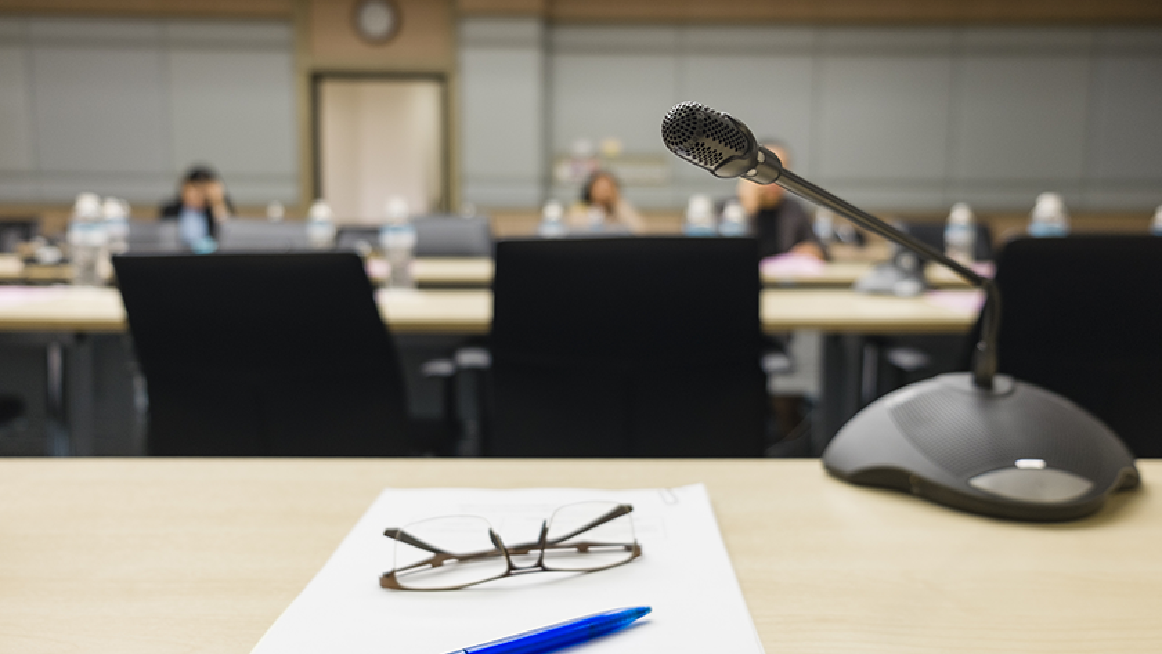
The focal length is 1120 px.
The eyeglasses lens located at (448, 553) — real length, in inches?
2.2 in.
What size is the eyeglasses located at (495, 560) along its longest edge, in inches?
5.3 in.
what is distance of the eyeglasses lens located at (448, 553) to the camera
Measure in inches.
22.6 in.
